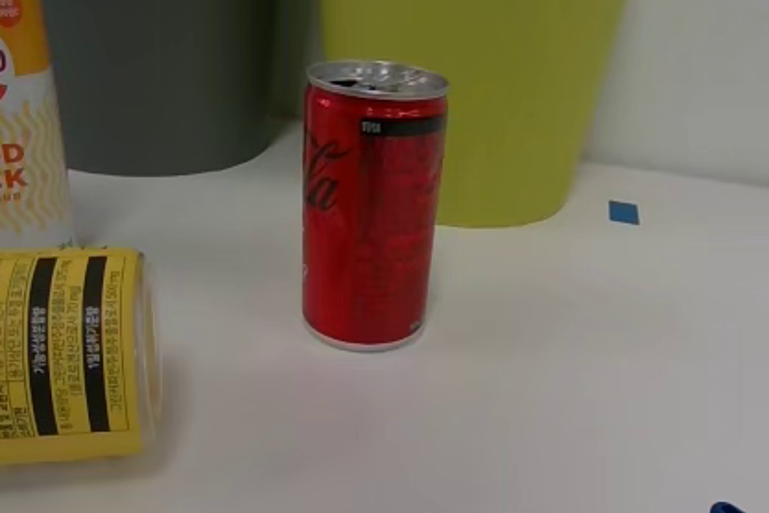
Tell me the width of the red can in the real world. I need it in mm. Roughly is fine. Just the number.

50

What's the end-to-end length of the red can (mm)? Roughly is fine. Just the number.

111

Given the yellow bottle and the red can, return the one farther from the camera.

red can

